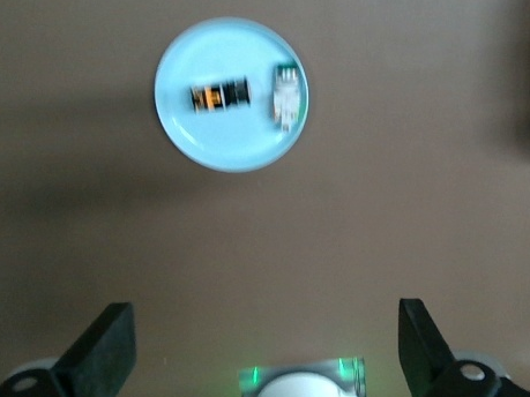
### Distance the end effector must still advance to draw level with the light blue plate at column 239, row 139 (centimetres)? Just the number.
41.2

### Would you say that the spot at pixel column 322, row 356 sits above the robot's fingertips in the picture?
no

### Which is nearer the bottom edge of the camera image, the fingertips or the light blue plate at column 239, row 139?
the fingertips

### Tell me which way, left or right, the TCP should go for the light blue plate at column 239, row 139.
left

